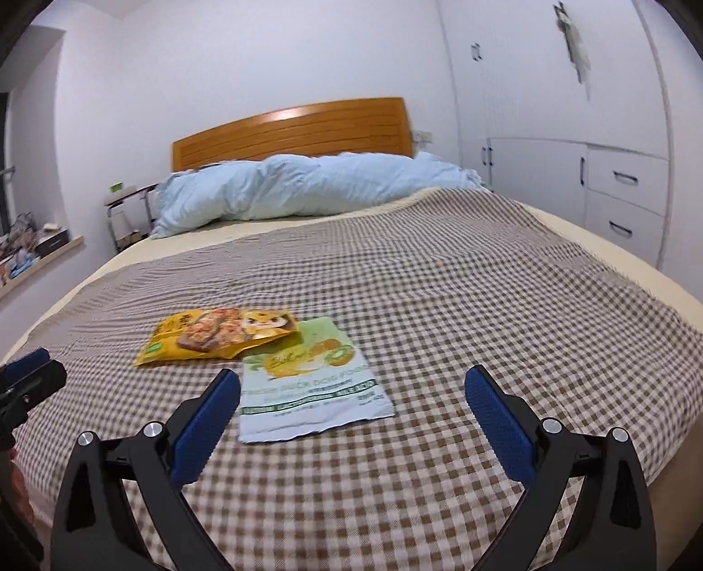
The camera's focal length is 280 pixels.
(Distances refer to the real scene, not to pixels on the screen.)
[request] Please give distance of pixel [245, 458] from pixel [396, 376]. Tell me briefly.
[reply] About 0.15m, straight-line.
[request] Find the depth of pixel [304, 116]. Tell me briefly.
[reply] 1.69m, roughly.
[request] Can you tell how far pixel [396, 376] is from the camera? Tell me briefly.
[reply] Estimated at 0.25m.
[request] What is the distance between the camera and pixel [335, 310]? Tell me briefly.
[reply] I'd say 0.37m.
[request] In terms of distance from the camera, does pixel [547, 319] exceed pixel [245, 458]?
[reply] yes
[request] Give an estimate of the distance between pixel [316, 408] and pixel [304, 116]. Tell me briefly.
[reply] Best guess: 1.98m.
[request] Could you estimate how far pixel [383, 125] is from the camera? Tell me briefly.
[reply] The depth is 1.76m.
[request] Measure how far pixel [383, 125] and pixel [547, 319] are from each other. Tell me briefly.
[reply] I'd say 1.89m.
